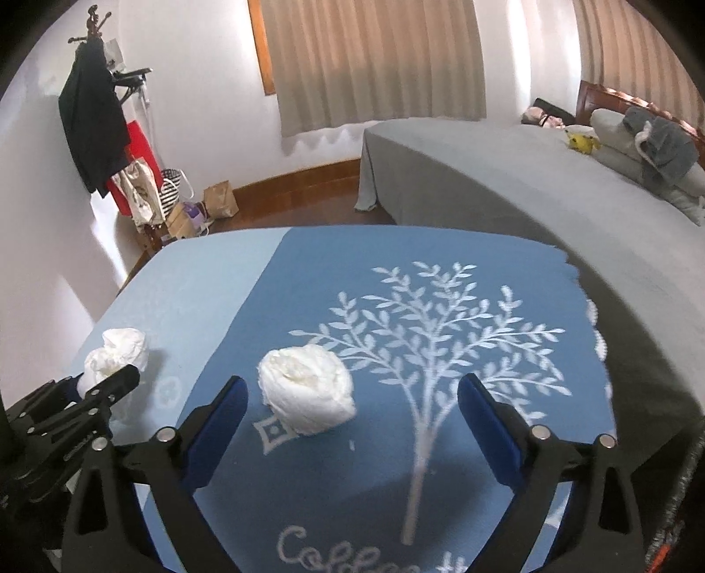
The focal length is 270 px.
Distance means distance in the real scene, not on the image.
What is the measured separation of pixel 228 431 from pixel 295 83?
1.962 metres

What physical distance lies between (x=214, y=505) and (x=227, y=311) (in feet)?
0.572

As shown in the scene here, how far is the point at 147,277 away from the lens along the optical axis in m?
0.324

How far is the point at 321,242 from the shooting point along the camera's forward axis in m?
0.295

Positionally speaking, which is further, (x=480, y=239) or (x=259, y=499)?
(x=480, y=239)

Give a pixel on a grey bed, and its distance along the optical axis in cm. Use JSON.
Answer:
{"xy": [507, 176], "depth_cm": 54.9}

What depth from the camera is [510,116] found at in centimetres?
179.3

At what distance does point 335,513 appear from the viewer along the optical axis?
0.111m

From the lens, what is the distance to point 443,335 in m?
0.187

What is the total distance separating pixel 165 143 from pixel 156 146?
2.97 inches

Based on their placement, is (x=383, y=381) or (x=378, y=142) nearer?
(x=383, y=381)

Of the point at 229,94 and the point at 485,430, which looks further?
the point at 229,94

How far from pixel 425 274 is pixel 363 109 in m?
1.871

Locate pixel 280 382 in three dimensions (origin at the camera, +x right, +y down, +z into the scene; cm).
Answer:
(-3.6, 4.1, 12.8)

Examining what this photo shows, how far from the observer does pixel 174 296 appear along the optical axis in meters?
0.274

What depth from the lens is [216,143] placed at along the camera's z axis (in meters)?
1.515

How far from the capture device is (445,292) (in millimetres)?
218

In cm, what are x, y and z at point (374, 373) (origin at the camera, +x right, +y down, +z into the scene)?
(1.4, 4.8, 17.3)
